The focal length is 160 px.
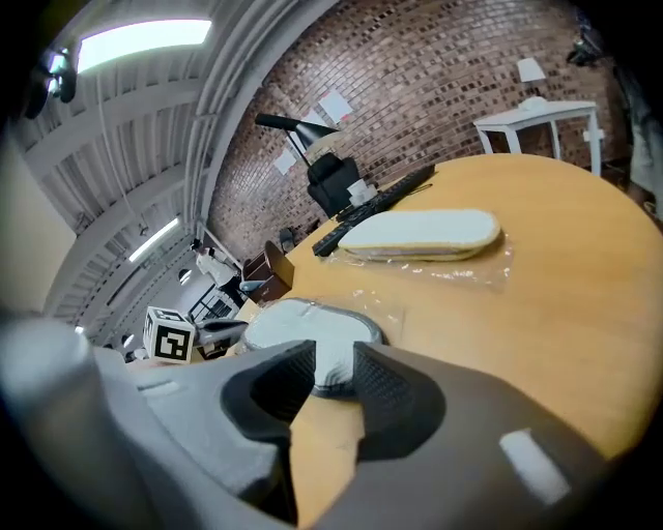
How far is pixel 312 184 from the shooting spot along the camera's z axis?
4.496ft

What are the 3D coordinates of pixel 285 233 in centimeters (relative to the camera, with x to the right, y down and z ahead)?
(-77.1, -49.5, 241.6)

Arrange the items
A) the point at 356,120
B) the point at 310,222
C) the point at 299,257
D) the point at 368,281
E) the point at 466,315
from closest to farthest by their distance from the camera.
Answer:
the point at 466,315 → the point at 368,281 → the point at 299,257 → the point at 356,120 → the point at 310,222

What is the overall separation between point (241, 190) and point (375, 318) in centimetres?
294.7

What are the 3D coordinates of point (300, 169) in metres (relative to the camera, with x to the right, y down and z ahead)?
(-0.391, -1.143, 1.686)

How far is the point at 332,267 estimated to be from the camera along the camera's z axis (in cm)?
32.4

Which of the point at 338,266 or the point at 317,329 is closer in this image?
the point at 317,329

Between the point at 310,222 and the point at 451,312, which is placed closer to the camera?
the point at 451,312

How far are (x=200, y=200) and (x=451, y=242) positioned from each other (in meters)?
4.545

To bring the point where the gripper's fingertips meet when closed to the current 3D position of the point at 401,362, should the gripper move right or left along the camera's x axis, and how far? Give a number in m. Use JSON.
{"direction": "right", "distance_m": 0.043}

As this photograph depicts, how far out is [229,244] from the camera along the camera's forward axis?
3808mm

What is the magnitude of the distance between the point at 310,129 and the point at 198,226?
5.005 meters

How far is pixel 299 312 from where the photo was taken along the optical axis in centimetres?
21.2

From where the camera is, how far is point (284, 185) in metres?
1.932

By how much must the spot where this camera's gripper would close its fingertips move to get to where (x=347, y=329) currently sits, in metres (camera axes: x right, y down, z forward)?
(0.020, 0.009, 0.035)

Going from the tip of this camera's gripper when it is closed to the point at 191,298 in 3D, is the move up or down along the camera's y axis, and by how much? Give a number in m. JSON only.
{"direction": "down", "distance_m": 0.820}

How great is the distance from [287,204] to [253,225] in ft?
3.595

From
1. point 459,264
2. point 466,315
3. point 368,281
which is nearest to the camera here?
point 466,315

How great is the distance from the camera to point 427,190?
0.322 metres

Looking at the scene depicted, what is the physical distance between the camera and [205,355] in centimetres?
20.4

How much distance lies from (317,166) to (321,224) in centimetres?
94.8

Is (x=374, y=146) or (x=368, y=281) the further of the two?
(x=374, y=146)

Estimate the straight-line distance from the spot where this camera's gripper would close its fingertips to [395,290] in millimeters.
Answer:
104

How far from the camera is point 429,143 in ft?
3.372

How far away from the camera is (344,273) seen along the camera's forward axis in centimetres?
27.3

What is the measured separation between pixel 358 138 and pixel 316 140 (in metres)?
1.159

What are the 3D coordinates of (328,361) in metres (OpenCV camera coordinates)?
(-0.004, 0.081, 0.117)
